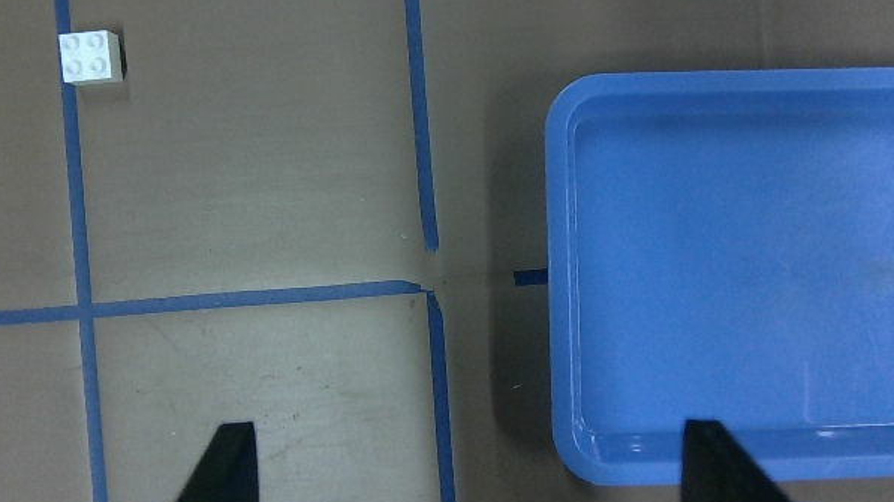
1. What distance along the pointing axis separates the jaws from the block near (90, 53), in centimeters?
31.8 cm
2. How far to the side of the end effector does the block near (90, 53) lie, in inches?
Left by 9.2 in
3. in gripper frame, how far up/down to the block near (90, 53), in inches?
Up by 4.3 in
